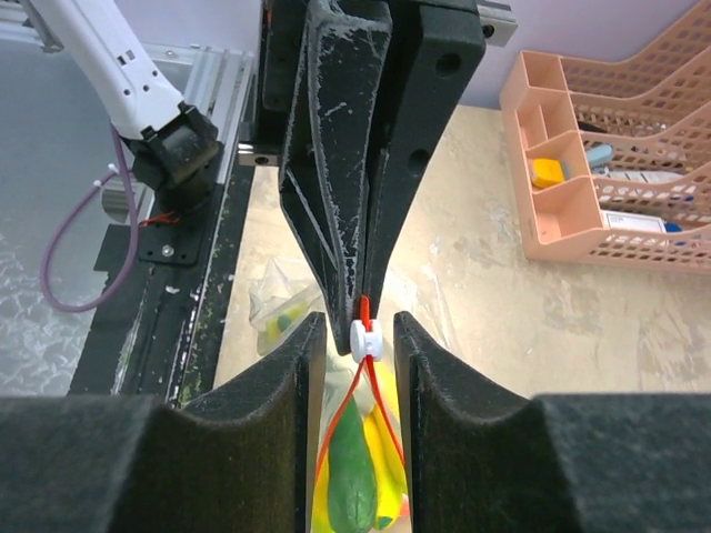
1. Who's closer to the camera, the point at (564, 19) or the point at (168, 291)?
The point at (168, 291).
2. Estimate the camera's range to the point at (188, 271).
Estimated at 0.537m.
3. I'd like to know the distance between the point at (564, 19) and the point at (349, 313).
About 0.695m apart.
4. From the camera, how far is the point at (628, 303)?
The point at (628, 303) sits about 0.599m away.
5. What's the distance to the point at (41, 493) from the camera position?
The depth is 0.030m.
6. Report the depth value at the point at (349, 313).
Its depth is about 0.166m.
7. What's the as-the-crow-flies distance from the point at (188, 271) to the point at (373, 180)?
Best guess: 0.445m.
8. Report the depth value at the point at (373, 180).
0.150m.
